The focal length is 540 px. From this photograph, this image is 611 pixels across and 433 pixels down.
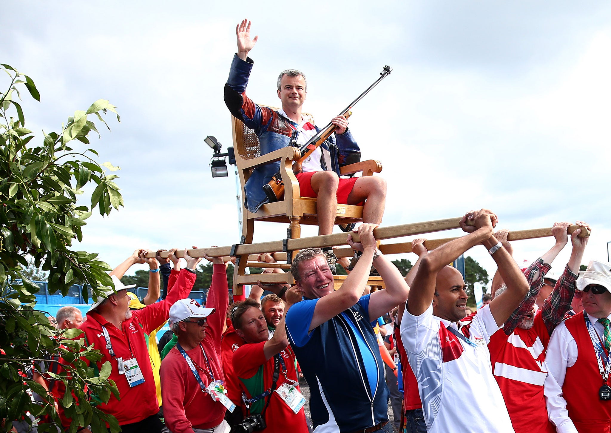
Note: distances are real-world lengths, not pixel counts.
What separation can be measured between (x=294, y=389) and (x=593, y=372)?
1855 millimetres

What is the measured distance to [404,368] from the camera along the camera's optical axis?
9.96 ft

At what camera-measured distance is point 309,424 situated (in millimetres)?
7930

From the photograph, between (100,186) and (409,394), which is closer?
(100,186)

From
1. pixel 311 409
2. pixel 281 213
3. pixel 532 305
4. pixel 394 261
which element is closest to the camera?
pixel 311 409

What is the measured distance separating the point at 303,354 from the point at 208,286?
96.9 feet

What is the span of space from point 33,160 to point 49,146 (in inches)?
3.5

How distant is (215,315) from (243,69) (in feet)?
5.94

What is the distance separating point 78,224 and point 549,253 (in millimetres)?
2457

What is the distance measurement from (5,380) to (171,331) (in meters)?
4.02

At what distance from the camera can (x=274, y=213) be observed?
3.94 meters

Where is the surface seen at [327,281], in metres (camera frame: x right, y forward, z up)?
(0.12, 2.80, -0.34)

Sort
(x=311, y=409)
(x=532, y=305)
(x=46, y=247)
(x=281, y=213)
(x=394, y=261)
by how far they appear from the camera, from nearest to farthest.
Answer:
(x=46, y=247) → (x=311, y=409) → (x=532, y=305) → (x=281, y=213) → (x=394, y=261)

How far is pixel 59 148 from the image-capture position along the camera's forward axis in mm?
2354

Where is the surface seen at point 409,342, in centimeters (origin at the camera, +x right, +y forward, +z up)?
(44, 227, -53)

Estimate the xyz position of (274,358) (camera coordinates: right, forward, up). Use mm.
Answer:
(-208, 3646, -962)

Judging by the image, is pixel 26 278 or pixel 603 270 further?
pixel 603 270

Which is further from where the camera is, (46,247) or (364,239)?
(364,239)

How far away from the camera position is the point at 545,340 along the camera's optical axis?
3408 mm

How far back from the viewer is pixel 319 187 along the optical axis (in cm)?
376

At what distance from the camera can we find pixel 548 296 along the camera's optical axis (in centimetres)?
385

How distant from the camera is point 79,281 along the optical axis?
7.89 feet

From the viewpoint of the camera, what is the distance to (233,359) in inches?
142
